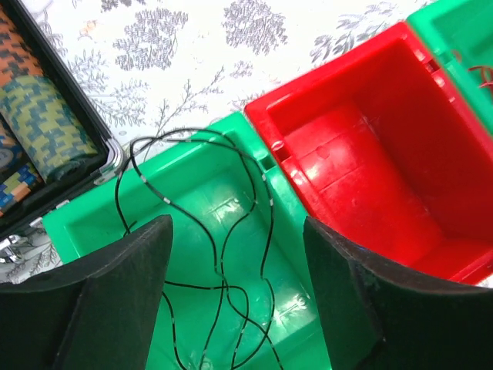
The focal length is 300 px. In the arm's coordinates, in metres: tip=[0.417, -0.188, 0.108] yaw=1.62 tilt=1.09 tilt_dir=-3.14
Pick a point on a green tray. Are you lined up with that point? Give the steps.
Green tray: at (187, 180)
Spot straight below the gripper: (229, 234)
Gap right in the image ≈ -0.030 m
Gap up in the image ≈ 0.034 m
Image right, in the arm's axes = (cos(yaw), sin(yaw)) = (cos(1.62), sin(1.62)) = (-0.049, 0.999)
Image up, in the arm's axes = (-sin(yaw), cos(yaw)) = (-0.999, -0.049)
Move = gap right · image right + gap up · image up = -0.030 · (-0.049, 0.999) + 0.034 · (-0.999, -0.049) = (-0.032, -0.032) m
New position = tip + move = (0.417, -0.188) + (-0.032, -0.032) = (0.385, -0.220) m
Length of the move = √((-0.032)² + (-0.032)²) = 0.045 m
Lined up (within 0.02 m)? 0.045 ≥ 0.02, so no
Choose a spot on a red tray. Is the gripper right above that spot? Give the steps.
Red tray: at (380, 146)
Spot straight below the gripper: (229, 234)
Gap right in the image ≈ 0.123 m
Gap up in the image ≈ 0.072 m
Image right, in the arm's axes = (cos(yaw), sin(yaw)) = (cos(1.62), sin(1.62)) = (-0.049, 0.999)
Image up, in the arm's axes = (-sin(yaw), cos(yaw)) = (-0.999, -0.049)
Move = gap right · image right + gap up · image up = 0.123 · (-0.049, 0.999) + 0.072 · (-0.999, -0.049) = (-0.078, 0.119) m
New position = tip + move = (0.417, -0.188) + (-0.078, 0.119) = (0.339, -0.069) m
Length of the move = √((-0.078)² + 0.119²) = 0.142 m
Lined up (within 0.02 m)? 0.142 ≥ 0.02, so no
